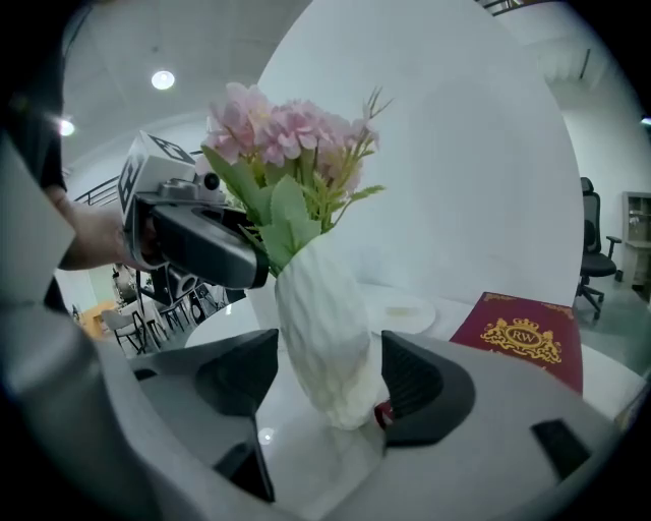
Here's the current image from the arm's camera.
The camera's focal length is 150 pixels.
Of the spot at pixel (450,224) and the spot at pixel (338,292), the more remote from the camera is the spot at pixel (450,224).
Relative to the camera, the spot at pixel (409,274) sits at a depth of 0.39 m.
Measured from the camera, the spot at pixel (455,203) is 0.25 m away.
